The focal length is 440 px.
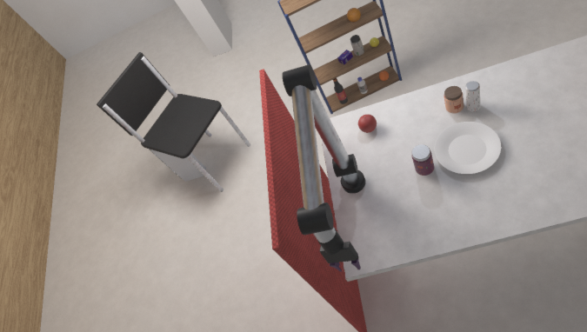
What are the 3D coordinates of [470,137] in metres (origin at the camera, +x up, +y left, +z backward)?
(0.110, -0.690, -1.674)

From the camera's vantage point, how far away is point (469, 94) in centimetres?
165.4

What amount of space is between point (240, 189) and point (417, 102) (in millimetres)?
1488

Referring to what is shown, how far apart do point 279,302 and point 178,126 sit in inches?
49.36

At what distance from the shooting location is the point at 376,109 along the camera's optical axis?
1921mm

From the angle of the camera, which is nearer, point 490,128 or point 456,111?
point 490,128

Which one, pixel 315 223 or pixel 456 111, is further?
pixel 456 111

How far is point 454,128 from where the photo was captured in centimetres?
170.7

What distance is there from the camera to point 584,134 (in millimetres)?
1515

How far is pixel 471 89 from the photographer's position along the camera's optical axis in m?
1.63

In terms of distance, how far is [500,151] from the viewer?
1576 millimetres

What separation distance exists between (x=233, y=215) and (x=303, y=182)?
69.22 inches

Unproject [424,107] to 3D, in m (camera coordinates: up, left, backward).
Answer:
(0.250, -0.560, -1.834)

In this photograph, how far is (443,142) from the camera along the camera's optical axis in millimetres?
1695

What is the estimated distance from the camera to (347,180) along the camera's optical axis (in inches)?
66.66

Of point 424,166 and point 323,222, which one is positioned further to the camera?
point 424,166

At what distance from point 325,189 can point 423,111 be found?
66.6 centimetres
